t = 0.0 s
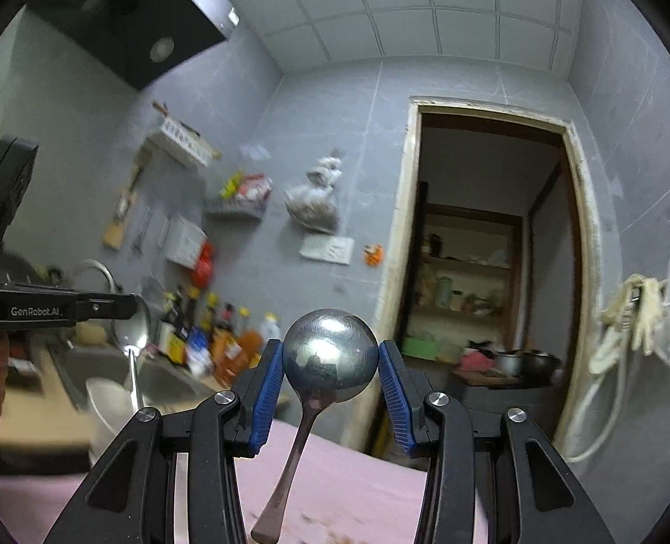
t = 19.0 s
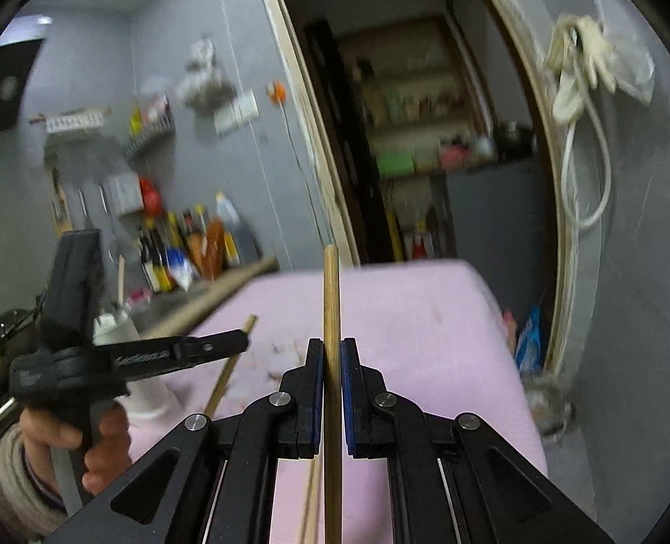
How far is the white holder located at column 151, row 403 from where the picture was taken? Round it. 22 centimeters, roughly.
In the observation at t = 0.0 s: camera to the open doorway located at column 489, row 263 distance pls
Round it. About 187 centimeters from the camera.
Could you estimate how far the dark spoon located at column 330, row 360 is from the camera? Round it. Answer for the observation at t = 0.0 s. Its depth is about 10 centimeters.
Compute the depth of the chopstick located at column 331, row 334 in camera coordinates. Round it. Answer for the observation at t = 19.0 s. It's 12 centimeters away.
